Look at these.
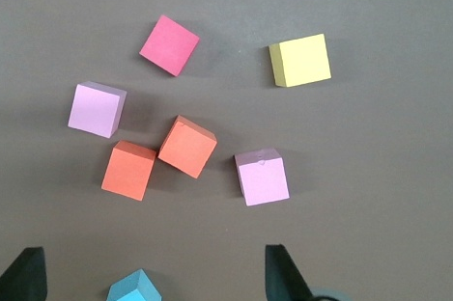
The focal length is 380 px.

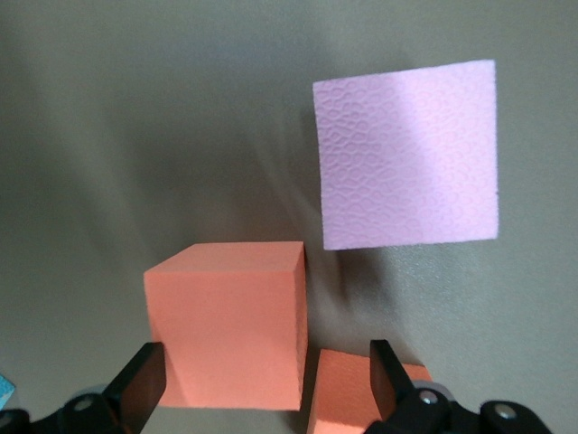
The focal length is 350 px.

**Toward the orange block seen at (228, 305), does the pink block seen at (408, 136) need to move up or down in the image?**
Down.

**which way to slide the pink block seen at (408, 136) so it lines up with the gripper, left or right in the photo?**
Left.

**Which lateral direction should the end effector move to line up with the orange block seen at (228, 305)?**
Left.

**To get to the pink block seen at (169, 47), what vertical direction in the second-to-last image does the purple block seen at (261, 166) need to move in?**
Up.

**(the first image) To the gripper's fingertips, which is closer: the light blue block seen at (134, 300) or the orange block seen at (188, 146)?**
The orange block.

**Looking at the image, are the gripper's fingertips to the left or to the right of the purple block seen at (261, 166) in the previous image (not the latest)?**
Left.

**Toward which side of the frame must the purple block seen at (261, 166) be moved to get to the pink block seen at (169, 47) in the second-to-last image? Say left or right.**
Left.

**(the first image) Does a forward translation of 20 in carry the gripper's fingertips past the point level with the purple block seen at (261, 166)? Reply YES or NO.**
YES.

